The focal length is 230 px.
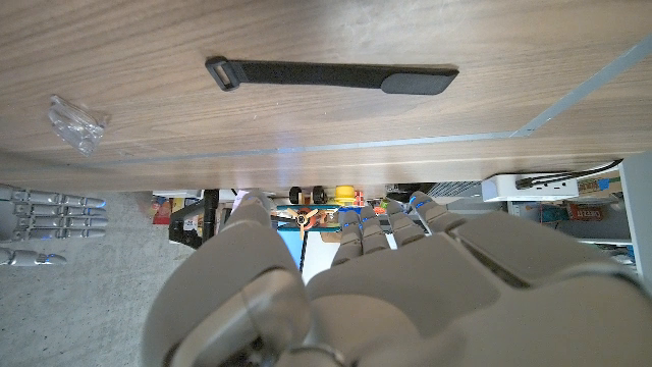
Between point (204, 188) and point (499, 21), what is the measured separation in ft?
2.38

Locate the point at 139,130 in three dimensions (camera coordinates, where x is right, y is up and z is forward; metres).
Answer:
(-0.252, 0.079, 0.302)

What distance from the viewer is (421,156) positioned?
14.93 inches

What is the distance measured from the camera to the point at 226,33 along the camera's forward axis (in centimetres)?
15.3

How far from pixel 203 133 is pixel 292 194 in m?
0.54

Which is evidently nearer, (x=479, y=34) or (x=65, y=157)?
(x=479, y=34)

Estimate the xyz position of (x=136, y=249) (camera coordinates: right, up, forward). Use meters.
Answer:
(-0.885, -0.231, 1.045)

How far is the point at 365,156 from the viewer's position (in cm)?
38.4

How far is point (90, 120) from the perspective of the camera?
0.25 meters

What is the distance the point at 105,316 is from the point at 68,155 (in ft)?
2.83

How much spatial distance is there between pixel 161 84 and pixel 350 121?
0.19 m

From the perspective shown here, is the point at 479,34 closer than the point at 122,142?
Yes

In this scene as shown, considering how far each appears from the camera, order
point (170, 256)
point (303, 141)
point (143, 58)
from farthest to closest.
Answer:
point (170, 256), point (303, 141), point (143, 58)

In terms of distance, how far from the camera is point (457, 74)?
0.616ft

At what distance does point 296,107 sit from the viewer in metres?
0.24

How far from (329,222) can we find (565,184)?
69.4cm

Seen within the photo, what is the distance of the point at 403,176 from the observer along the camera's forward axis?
51.0cm

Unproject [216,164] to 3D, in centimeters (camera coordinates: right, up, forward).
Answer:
(-21.9, 5.5, 44.7)

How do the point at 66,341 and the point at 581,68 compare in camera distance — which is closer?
the point at 581,68

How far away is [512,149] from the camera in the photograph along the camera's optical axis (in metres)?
0.34

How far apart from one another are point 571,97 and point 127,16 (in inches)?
14.35

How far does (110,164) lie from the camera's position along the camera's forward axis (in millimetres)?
460

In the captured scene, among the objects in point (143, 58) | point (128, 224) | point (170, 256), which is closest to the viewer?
point (143, 58)
